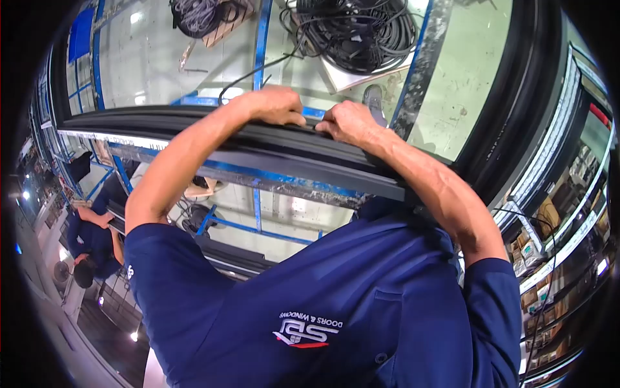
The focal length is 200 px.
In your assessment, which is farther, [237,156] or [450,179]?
[237,156]

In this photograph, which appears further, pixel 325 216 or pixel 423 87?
pixel 325 216

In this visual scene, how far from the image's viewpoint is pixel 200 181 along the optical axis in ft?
4.92

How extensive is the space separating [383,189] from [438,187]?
0.10 meters

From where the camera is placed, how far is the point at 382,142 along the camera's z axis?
11.63 inches

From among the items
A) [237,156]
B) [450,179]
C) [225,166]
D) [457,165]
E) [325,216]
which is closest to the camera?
[450,179]

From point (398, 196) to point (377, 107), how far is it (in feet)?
2.90

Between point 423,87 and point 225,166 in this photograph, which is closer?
point 423,87

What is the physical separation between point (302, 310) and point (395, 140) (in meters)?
0.27

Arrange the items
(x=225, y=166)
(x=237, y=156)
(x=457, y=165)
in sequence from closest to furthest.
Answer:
(x=237, y=156), (x=457, y=165), (x=225, y=166)

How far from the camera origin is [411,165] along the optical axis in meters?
0.27

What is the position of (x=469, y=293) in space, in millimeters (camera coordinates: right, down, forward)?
(177, 118, 163)

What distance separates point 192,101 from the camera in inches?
38.87

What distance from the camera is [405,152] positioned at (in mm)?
276

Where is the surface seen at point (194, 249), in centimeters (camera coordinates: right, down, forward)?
(-16.1, 7.2, 21.1)

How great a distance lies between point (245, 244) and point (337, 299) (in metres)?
2.35

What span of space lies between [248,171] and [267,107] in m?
0.26

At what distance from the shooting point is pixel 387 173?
335mm

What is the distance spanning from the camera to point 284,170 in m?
0.31

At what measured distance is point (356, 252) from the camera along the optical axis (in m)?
0.25

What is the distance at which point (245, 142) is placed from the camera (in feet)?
1.04

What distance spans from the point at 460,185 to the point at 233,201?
190.4 centimetres

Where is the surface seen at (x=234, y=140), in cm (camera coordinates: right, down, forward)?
(-15.0, -9.5, 31.9)
